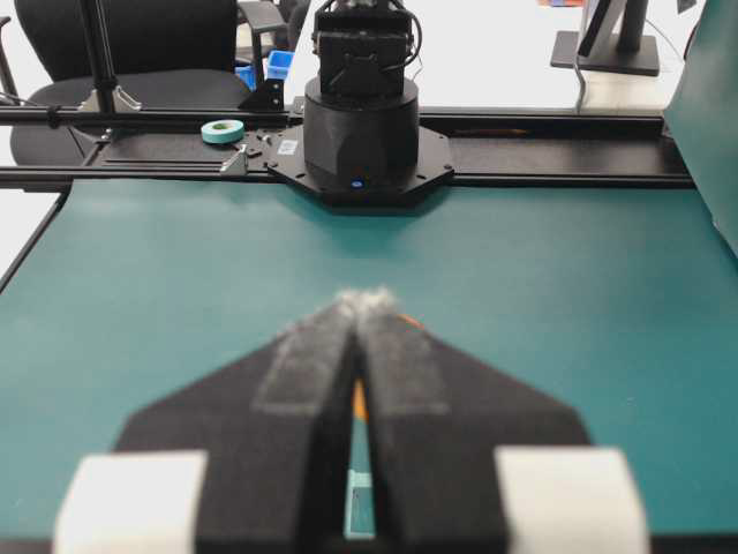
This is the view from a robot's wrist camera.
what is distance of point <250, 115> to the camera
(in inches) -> I'd estimate 37.0 inches.
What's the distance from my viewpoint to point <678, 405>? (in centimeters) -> Roughly 53.5 centimeters from the viewpoint.
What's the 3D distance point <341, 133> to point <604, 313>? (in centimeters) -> Estimated: 31.0 centimeters.
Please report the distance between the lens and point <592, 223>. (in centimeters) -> About 76.0 centimeters from the camera.
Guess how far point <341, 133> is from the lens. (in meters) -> It's 0.750 meters away.
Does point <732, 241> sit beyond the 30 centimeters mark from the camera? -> Yes.
